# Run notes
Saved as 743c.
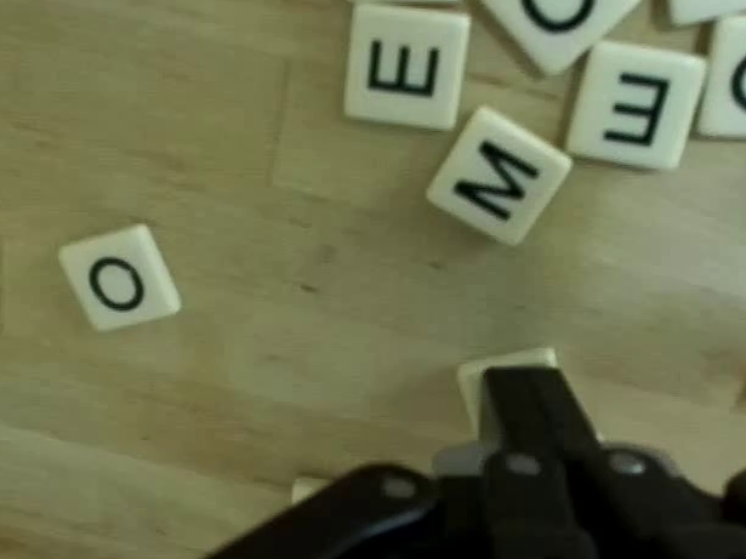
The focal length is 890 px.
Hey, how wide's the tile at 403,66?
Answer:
about 19 mm
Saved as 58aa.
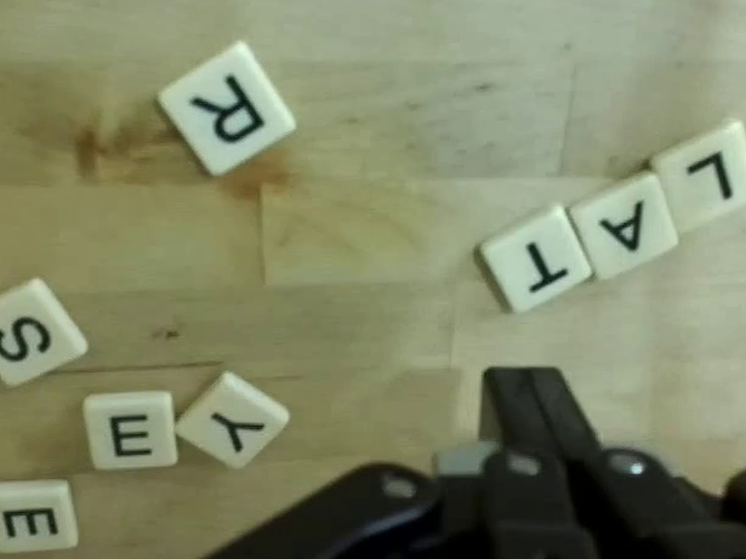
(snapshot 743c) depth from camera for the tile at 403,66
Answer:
about 146 mm
